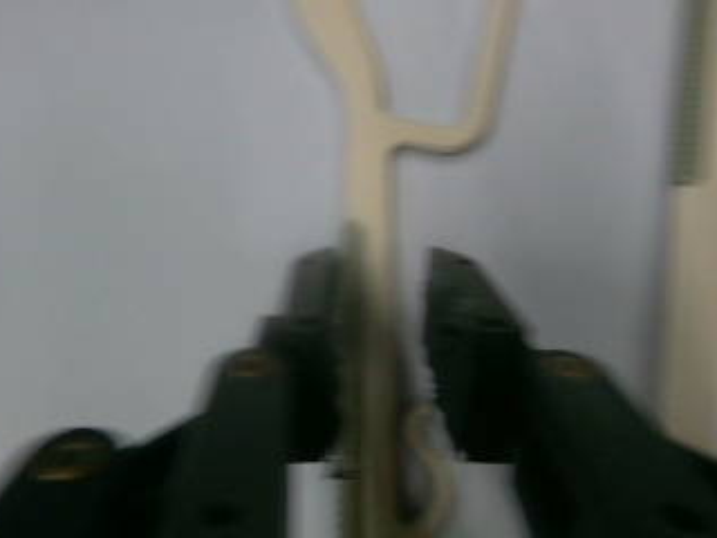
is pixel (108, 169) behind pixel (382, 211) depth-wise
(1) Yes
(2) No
(1) Yes
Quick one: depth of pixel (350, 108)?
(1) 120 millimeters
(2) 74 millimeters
(1) 120 millimeters
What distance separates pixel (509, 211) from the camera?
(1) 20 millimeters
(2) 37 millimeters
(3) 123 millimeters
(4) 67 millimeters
(3) 123 millimeters
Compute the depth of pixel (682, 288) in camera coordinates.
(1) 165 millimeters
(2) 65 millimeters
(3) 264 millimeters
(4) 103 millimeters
(4) 103 millimeters
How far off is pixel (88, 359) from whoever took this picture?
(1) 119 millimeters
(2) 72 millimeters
(1) 119 millimeters
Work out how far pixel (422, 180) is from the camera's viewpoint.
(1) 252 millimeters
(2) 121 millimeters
(2) 121 millimeters
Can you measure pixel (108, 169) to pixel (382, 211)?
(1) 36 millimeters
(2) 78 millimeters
(2) 78 millimeters
